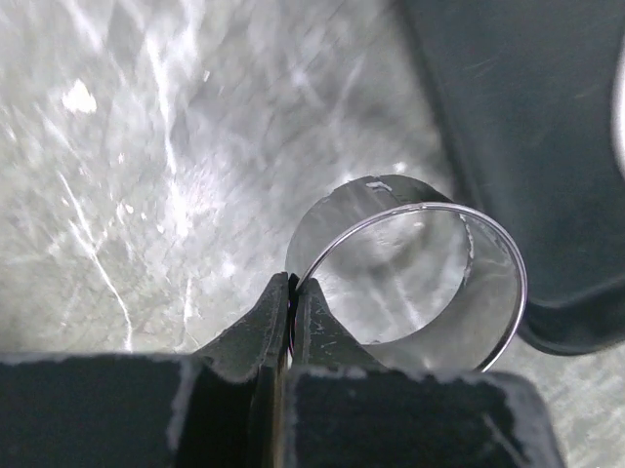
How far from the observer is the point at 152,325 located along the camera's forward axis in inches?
8.30

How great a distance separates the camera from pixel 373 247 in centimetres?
20.1

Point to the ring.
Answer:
(490,307)

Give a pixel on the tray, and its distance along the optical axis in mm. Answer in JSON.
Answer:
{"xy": [510, 146], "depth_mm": 186}

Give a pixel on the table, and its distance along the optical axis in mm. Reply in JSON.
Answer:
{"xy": [100, 195], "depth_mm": 186}

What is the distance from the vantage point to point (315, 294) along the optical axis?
0.397 ft

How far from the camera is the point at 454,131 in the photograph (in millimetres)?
181

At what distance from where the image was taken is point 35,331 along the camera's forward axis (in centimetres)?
20.9

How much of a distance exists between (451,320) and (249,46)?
5.54 inches

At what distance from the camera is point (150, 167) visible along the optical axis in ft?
0.600

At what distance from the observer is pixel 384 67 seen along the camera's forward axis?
173 millimetres

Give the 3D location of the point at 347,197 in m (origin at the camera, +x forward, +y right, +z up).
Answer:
(0.152, 0.012, 0.013)

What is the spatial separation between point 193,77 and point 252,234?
0.071 m

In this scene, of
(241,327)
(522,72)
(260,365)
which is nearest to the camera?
(260,365)

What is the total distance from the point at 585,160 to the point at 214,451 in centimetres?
20.6

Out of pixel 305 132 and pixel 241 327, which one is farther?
pixel 305 132

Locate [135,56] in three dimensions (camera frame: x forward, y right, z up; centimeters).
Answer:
(16.7, -7.0, 7.1)

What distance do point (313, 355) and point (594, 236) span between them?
18.5 centimetres

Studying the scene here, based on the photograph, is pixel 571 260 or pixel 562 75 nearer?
pixel 562 75

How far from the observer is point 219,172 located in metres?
0.185
